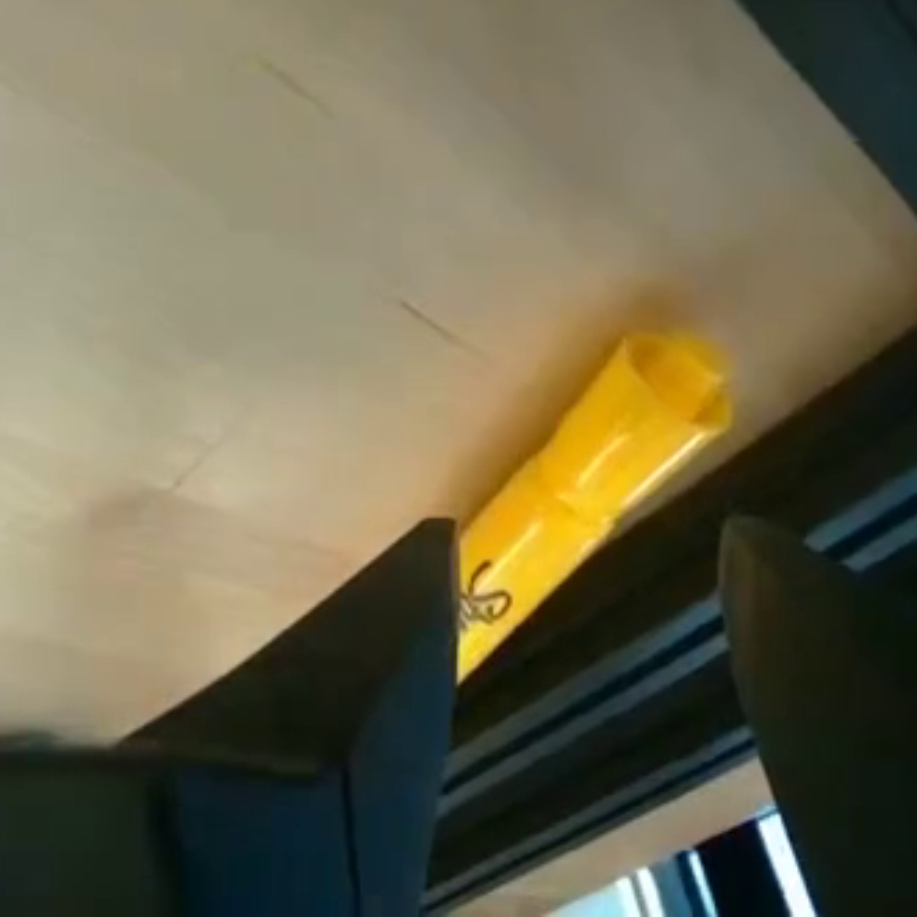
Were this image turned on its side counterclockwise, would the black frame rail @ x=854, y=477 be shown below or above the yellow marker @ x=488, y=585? Above
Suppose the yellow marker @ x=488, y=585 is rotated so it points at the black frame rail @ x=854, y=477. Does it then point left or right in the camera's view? Right
